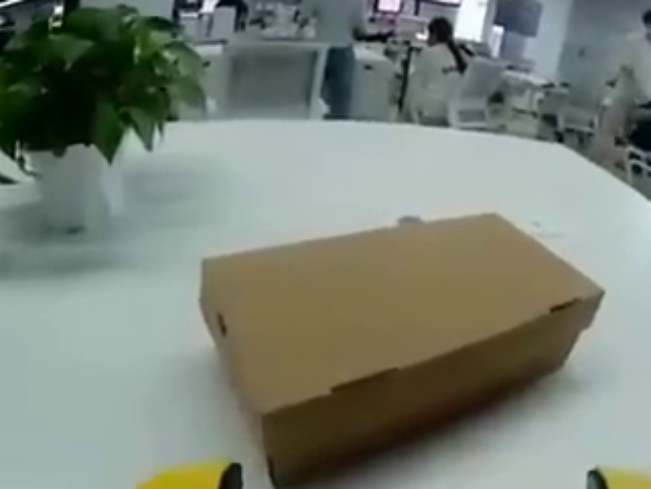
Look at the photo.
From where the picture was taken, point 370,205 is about 635 millimeters away.
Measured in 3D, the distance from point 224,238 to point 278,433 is 350 millimeters.
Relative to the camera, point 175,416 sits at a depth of 299 millimeters.
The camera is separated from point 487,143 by 1053 millimeters.
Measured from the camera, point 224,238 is 533 millimeters away.
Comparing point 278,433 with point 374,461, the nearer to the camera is point 278,433.
